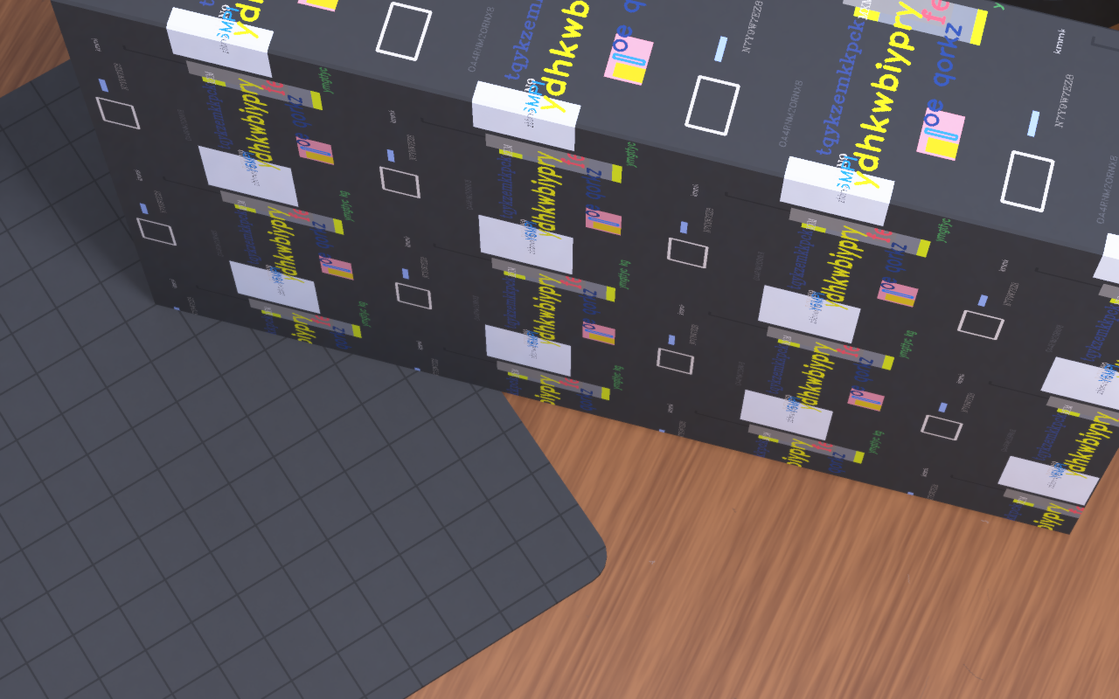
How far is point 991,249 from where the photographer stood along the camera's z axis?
0.677 meters

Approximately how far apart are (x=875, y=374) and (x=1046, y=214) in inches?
4.44

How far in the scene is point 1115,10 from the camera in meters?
0.894

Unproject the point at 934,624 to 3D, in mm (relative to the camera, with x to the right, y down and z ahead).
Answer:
(112, 82, 837)

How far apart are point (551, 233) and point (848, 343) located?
3.40 inches

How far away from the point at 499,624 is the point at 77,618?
0.126m

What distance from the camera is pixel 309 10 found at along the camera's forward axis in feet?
2.253

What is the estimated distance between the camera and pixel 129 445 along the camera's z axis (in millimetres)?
855

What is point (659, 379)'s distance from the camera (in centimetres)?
81.6

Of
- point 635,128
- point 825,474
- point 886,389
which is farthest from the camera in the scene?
point 825,474

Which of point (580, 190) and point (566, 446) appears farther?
point (566, 446)

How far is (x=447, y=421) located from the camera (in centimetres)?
85.8

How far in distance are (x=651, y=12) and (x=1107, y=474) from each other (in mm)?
252

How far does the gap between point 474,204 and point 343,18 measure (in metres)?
0.072

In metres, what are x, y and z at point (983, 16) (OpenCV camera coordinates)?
(0.104, -0.082, 0.687)

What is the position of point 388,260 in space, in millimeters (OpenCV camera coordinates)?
(-48, -25, 787)

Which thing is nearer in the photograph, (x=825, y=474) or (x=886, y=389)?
(x=886, y=389)

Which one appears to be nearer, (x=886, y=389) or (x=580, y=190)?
(x=580, y=190)

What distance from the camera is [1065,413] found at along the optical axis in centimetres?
75.9

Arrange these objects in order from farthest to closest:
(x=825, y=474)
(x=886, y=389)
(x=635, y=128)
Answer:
(x=825, y=474) > (x=886, y=389) > (x=635, y=128)

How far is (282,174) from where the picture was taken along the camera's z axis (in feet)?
2.460

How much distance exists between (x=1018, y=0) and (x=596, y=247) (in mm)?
211

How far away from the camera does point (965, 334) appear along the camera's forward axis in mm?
728
